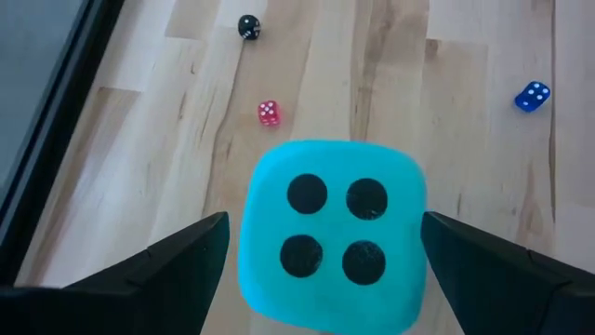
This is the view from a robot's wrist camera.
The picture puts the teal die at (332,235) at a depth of 12.2cm.
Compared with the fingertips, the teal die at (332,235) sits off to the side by 0.3cm right.
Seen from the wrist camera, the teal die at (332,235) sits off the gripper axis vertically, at 1.2cm down.
